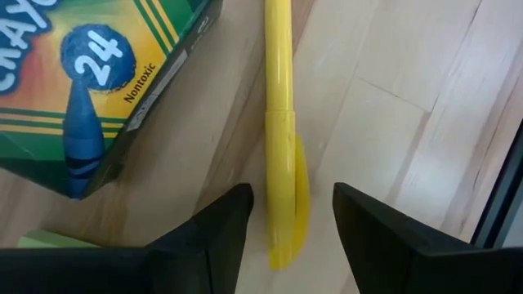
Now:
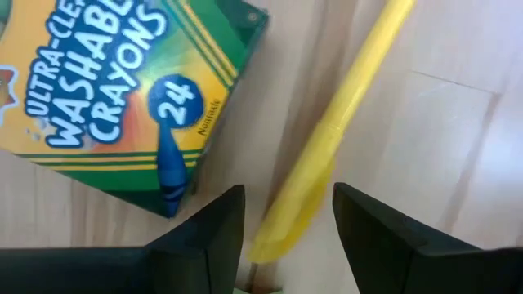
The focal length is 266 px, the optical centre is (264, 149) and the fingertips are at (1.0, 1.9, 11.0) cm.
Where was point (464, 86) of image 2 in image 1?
[402, 100]
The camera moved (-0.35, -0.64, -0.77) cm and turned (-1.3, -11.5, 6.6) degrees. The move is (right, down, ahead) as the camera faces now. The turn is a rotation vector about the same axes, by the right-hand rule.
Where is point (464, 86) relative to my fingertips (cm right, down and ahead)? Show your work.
In image 1: (402, 100)
Lens distortion: small
Corrected for the turn = (402, 100) rotated by (1.3, 11.5, -6.6) degrees = (471, 65)
Parallax in y = 65 − 86 = -21 px
Pixels from centre = 65 − 149 = -84 px
Depth = (focal length × move down − pixels from centre × move ahead) / parallax = (266 × (-0.64) − (-84) × (-0.77)) / (-21) = (-170.24 − 64.68) / (-21) = -234.92 / (-21) = 11.2 cm
Right of the camera ≈ 8.6 cm
Down from the camera ≈ -2.7 cm
Offset = (right, down, depth) − fingertips = (8.6, -2.7, 11.2) − (1.0, 1.9, 11.0) = (7.6, -4.6, 0.2) cm
Between the fingers? no
